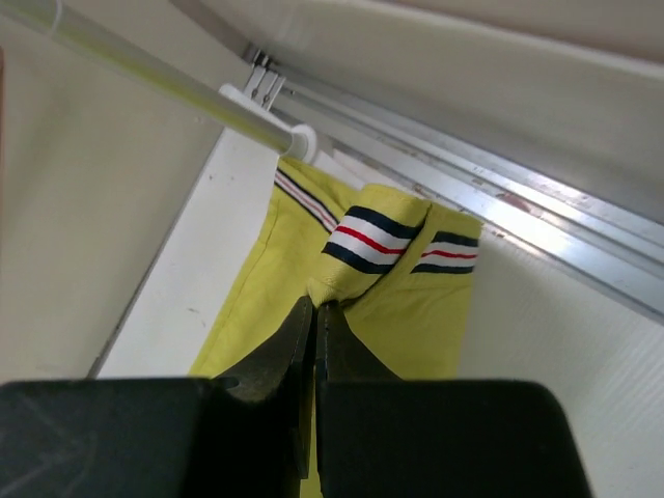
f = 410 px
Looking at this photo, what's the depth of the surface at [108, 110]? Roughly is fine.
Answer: ~19 in
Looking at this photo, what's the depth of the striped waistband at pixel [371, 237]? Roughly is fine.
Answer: ~5 in
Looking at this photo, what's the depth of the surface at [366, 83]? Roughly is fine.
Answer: ~16 in
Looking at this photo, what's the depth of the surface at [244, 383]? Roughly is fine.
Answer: ~3 in
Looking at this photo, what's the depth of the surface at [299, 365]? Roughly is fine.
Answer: ~3 in
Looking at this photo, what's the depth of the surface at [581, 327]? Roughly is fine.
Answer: ~11 in
